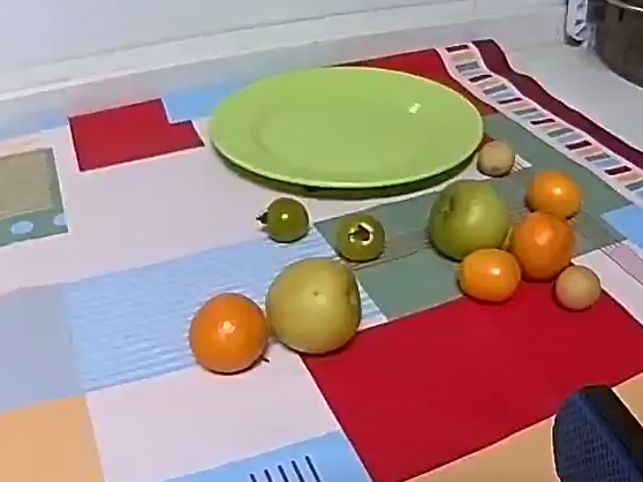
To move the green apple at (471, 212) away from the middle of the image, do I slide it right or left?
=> right
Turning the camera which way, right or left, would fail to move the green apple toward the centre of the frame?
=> left
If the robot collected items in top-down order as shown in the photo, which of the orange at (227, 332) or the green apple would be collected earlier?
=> the green apple
